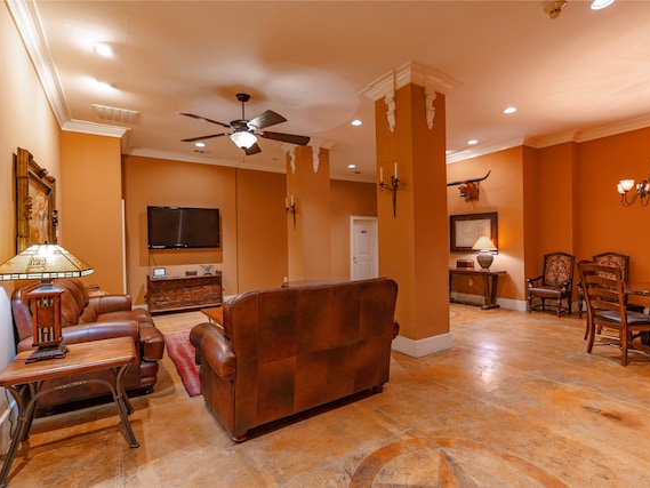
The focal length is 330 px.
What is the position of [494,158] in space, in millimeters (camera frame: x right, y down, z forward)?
(3142, -1594, 6182)

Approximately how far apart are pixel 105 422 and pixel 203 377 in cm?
72

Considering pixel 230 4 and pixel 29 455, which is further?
pixel 230 4

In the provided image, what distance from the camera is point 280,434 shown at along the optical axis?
7.16 feet

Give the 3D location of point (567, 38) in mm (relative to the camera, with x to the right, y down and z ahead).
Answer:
(2150, -1826, 2949)

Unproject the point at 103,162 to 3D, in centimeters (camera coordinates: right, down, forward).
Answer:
(-323, -118, 488)

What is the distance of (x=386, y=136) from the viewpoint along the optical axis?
12.4 ft

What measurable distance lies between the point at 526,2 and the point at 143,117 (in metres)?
4.50

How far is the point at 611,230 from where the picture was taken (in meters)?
5.25

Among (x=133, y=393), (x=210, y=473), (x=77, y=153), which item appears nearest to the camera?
(x=210, y=473)

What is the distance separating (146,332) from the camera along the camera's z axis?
295 centimetres

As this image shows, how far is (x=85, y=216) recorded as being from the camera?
4725 millimetres

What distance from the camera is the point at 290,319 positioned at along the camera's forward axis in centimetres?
212

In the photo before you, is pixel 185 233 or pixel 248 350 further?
pixel 185 233

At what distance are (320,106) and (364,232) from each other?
516 centimetres

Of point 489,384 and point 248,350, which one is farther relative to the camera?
point 489,384

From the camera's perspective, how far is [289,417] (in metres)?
2.40

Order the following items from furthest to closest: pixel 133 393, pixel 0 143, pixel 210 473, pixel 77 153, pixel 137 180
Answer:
pixel 137 180
pixel 77 153
pixel 133 393
pixel 0 143
pixel 210 473

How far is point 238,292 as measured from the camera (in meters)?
7.12

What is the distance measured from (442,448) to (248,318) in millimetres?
1401

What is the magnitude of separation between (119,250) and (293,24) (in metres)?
4.03

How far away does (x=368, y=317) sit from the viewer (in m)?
2.50

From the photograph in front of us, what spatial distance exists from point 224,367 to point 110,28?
2.85 m
